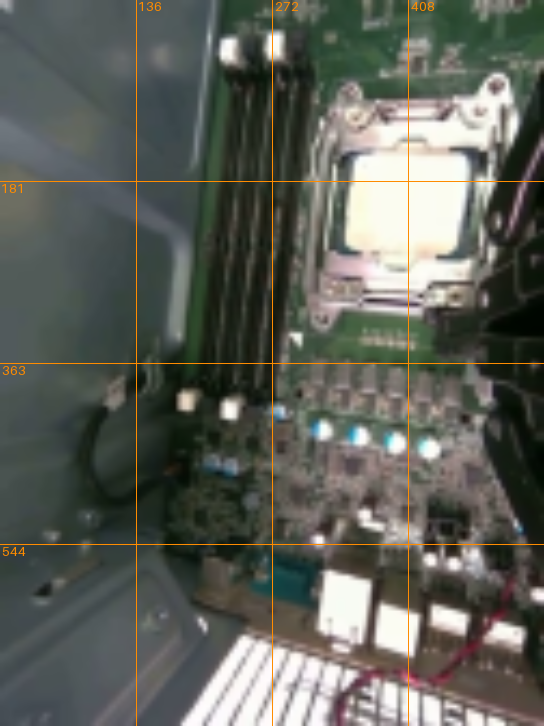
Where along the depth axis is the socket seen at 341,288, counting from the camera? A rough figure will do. 182 millimetres.
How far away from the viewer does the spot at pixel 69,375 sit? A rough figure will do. 149 millimetres.
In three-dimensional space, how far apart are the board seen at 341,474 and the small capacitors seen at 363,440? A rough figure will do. 20 millimetres.
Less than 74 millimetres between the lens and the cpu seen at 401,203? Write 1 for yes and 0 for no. 0
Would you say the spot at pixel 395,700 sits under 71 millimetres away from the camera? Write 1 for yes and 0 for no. 0
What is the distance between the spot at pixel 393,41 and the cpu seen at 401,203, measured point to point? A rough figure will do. 71 millimetres.
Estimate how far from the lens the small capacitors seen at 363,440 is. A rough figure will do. 176 millimetres.
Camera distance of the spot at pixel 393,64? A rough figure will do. 182 millimetres.
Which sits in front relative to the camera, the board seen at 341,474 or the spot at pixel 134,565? The spot at pixel 134,565.
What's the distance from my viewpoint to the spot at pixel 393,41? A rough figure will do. 182 millimetres.
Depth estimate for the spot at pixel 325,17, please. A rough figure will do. 191 millimetres.
